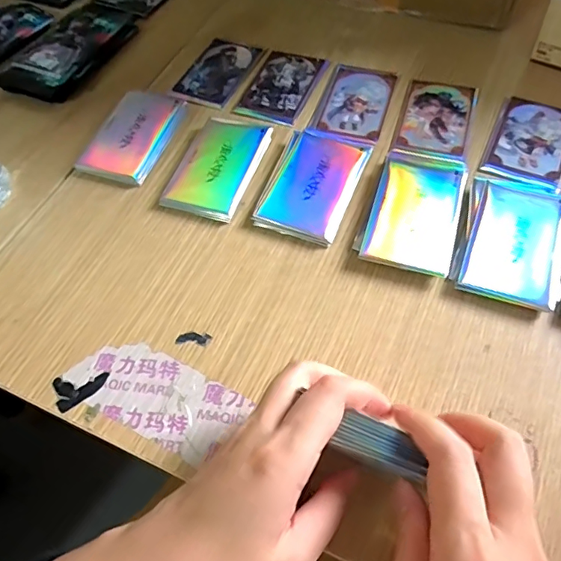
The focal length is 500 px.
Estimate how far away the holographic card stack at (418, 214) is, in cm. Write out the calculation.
Opposite edges: (426, 159), (402, 269)
Physical span ≈ 8.3 cm
Span in the image = sqrt((426 - 402)^2 + (269 - 159)^2) = 113 px
Depth = focal length * physical span / span in the image = 500 * 8.3 / 113 = 36.7 cm
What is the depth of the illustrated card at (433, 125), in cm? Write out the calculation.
Opposite edges: (400, 113), (470, 125)
Physical span ≈ 6.0 cm
Span in the image = sqrt((470 - 400)^2 + (125 - 113)^2) = 71 px
Depth = focal length * physical span / span in the image = 500 * 6.0 / 71 = 42.3 cm
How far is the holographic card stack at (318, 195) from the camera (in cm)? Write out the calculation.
Opposite edges: (331, 138), (289, 235)
Physical span ≈ 8.2 cm
Span in the image = sqrt((331 - 289)^2 + (235 - 138)^2) = 106 px
Depth = focal length * physical span / span in the image = 500 * 8.2 / 106 = 38.7 cm
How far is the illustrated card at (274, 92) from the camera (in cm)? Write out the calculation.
Opposite edges: (233, 110), (327, 62)
Physical span ≈ 9.7 cm
Span in the image = sqrt((327 - 233)^2 + (110 - 62)^2) = 106 px
Depth = focal length * physical span / span in the image = 500 * 9.7 / 106 = 45.8 cm
